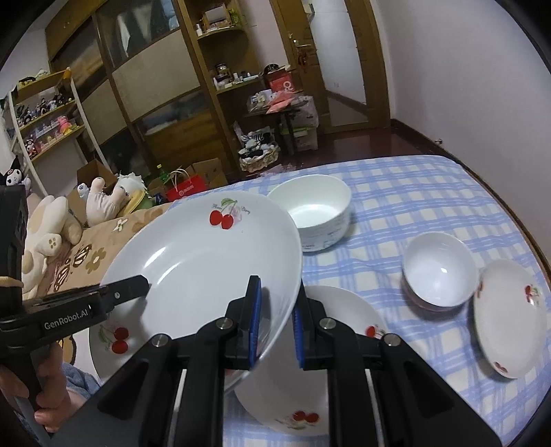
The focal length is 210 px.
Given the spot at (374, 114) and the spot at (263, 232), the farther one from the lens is the spot at (374, 114).
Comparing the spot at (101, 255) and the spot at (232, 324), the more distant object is the spot at (101, 255).
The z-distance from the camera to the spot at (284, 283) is 117 mm.
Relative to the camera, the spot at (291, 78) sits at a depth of 1456 mm.
